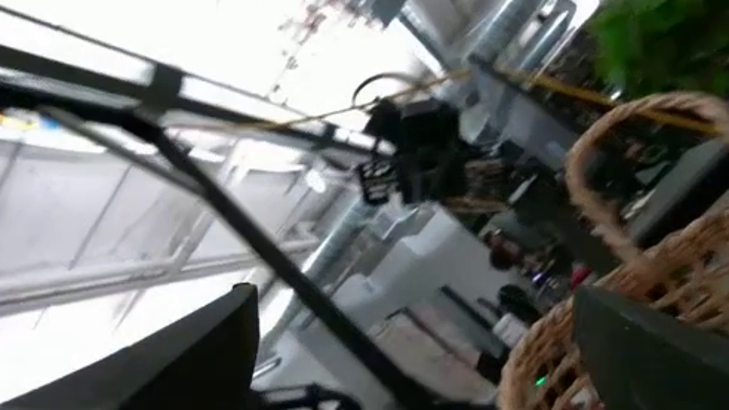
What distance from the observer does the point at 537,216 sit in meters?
0.836

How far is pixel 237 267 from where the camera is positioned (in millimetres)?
4567

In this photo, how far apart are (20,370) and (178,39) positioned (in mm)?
2578

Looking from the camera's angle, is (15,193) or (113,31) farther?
(15,193)

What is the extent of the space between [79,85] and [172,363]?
160.8 centimetres

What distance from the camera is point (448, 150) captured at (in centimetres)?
57.9

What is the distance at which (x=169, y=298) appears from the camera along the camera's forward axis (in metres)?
4.246

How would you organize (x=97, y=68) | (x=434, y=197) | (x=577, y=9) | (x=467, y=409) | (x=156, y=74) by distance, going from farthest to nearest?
(x=577, y=9)
(x=156, y=74)
(x=97, y=68)
(x=467, y=409)
(x=434, y=197)

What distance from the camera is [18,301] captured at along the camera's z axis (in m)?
2.728

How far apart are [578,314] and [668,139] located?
1.503 meters

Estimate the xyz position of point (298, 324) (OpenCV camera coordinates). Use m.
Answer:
(-0.780, 1.430, 5.662)

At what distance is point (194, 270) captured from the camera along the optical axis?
160.24 inches

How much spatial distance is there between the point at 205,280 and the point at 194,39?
7.959 ft

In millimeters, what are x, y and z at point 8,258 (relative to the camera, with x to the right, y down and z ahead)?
(-2093, 315, 2829)

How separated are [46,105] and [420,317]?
194.81 inches

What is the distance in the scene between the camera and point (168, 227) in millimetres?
3784

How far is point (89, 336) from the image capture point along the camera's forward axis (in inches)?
146.28

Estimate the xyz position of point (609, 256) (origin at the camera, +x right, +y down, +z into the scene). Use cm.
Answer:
(38.0, 8.0, 72.2)

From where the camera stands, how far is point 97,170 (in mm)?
3008

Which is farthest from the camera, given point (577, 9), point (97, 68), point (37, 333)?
point (577, 9)

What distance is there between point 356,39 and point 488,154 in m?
3.509

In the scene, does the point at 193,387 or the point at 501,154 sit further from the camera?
the point at 501,154

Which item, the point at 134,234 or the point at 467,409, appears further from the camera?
the point at 134,234
